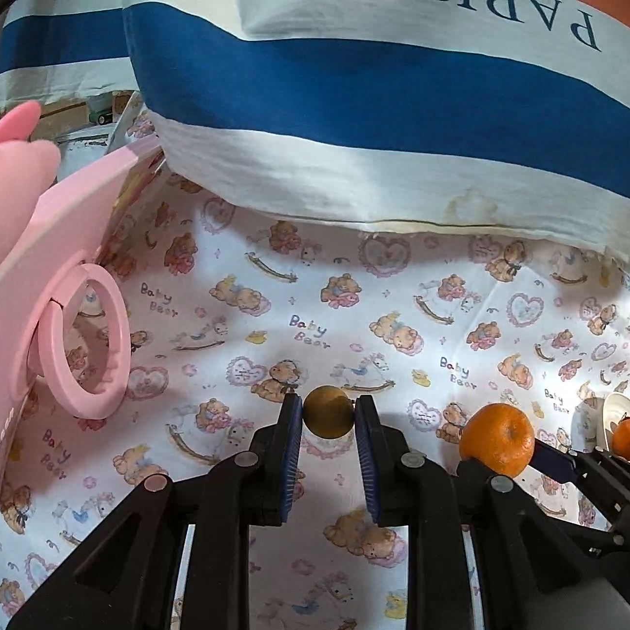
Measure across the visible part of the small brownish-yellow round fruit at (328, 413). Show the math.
Actual span ≈ 2.2 cm
Edge pixels: (328, 385), (328, 439)
Span in pixels = 439 − 385 = 54 px
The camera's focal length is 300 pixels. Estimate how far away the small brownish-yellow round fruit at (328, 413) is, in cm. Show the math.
Depth = focal length × actual span / span in pixels = 300 × 2.2 / 54 = 12.2 cm
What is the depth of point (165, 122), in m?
0.102
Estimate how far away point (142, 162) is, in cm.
12.5
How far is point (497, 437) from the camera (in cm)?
14.1
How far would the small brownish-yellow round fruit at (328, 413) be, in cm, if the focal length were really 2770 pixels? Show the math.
Depth = focal length × actual span / span in pixels = 2770 × 2.2 / 54 = 112.9 cm
